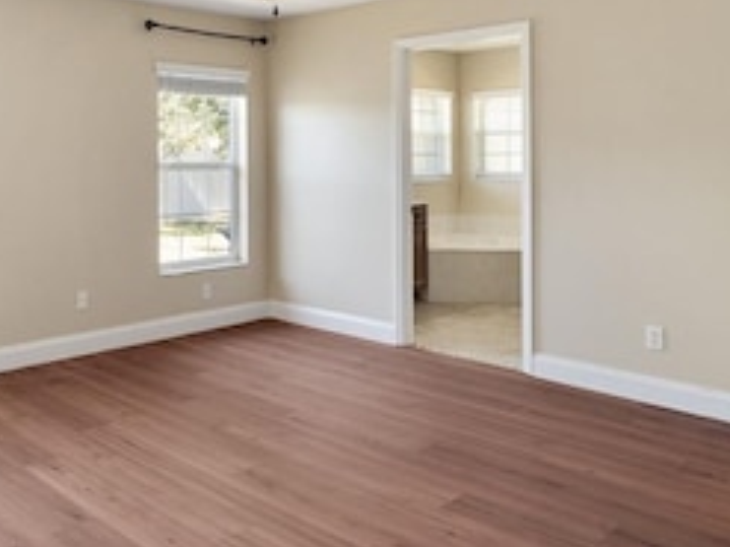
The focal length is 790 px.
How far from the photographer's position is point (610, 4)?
15.6 feet

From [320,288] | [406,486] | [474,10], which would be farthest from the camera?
[320,288]

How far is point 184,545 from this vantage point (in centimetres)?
290

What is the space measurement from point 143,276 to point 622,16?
345cm

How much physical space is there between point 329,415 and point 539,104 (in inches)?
89.8

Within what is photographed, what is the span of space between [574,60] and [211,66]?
2542 mm

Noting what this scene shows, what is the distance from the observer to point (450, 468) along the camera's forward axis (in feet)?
12.5

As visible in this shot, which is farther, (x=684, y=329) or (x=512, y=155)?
(x=512, y=155)

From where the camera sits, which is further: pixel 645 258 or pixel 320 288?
pixel 320 288

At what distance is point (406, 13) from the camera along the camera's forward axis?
5536 mm

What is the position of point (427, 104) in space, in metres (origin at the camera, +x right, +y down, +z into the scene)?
(0.62, -1.91, 9.04)

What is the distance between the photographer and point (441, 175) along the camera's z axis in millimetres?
9332

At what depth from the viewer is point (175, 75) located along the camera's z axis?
18.4 feet

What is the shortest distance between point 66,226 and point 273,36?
241 centimetres

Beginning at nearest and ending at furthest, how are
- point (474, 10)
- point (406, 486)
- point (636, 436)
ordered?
point (406, 486) < point (636, 436) < point (474, 10)

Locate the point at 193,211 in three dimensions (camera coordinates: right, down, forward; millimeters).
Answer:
(-1345, -486, 6038)

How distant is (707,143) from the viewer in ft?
15.1

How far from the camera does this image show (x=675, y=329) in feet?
15.8

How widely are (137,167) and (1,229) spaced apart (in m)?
1.15

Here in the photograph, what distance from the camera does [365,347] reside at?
230 inches

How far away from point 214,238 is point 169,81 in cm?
134

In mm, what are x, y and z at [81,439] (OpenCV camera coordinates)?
(-1372, 793, 3752)

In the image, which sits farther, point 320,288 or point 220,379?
point 320,288
